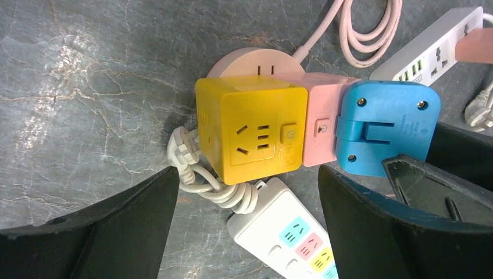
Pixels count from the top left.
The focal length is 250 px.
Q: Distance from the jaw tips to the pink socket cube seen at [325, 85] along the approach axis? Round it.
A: 2in
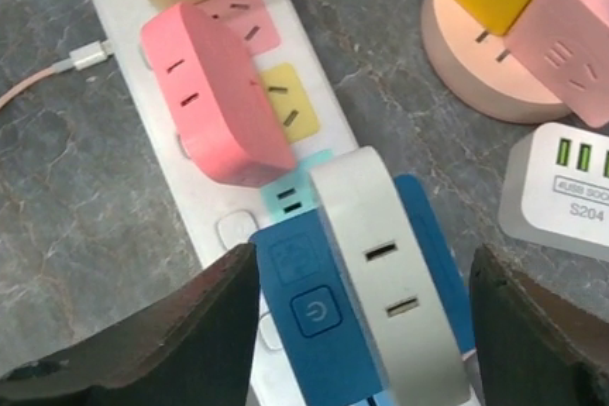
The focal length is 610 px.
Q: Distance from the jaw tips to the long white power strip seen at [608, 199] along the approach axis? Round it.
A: 3in
